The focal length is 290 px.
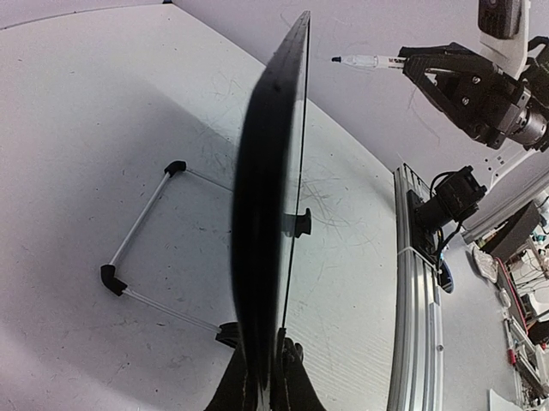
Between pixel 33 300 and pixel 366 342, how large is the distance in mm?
336

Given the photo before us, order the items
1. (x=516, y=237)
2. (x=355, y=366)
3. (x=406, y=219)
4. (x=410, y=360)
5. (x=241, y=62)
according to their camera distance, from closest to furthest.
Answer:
(x=355, y=366), (x=410, y=360), (x=406, y=219), (x=241, y=62), (x=516, y=237)

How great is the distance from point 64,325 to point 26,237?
75mm

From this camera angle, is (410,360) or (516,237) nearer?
(410,360)

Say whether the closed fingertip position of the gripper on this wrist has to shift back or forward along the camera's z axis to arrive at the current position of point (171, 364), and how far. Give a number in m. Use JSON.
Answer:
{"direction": "forward", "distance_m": 0.091}

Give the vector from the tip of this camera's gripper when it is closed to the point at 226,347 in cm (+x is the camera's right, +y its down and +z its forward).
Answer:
(-3.4, 6.9, 12.4)

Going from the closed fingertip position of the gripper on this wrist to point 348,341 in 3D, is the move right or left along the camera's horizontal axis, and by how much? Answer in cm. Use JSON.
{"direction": "right", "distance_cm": 9.1}

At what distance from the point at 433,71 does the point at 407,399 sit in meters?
0.353

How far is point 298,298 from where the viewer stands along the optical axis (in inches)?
11.46

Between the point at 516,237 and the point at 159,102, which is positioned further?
the point at 516,237

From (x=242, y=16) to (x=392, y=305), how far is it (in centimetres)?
70.6

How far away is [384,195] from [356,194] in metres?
0.109

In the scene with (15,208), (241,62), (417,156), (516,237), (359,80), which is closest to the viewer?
(15,208)

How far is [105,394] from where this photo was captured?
145 mm

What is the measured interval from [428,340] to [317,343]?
20.9 centimetres

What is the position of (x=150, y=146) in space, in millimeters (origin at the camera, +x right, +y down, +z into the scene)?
(-128, -59, 300)

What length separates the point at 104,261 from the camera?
20.2 centimetres

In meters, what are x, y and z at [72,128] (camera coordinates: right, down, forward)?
(-0.202, -0.074, 0.251)

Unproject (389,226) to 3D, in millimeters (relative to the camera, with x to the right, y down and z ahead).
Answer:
(227, 49, 508)

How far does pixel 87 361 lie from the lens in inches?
5.97

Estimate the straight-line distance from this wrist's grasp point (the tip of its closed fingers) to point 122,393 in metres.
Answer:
0.140

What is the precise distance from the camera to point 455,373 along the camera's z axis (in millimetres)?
357

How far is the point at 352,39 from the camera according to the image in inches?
22.82

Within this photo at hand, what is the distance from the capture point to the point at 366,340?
0.307 meters

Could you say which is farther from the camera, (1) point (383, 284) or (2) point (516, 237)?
(2) point (516, 237)

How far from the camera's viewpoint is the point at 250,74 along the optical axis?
22.21 inches

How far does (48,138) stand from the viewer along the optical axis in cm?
22.8
